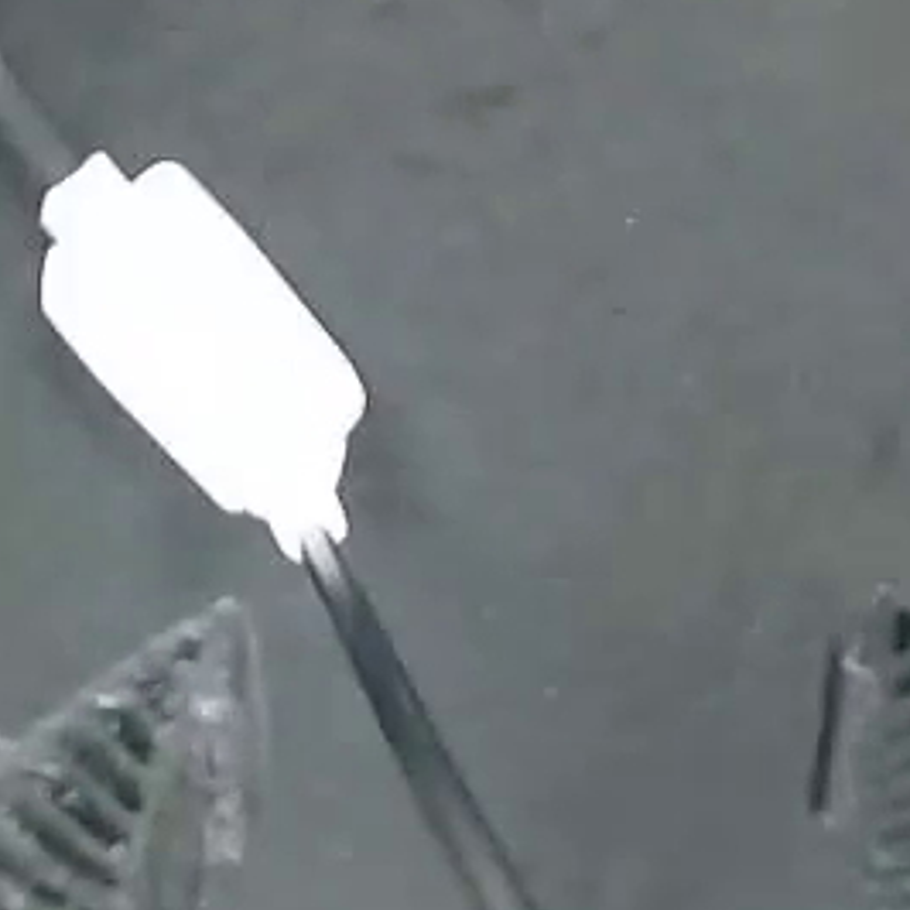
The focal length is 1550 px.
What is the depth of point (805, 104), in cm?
27.7
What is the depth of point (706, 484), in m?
0.290
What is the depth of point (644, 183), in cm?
27.3
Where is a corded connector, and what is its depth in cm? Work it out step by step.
Position in the image: (159, 289)
Endpoints: (63, 182), (340, 498)
Apparent span = √((340 - 63)² + (498 - 182)²) = 420 px
Physical span ≈ 7.1 cm
Distance from the camera = focal length × physical span / apparent span = 1550 × 7.1 / 420 = 26.2 cm
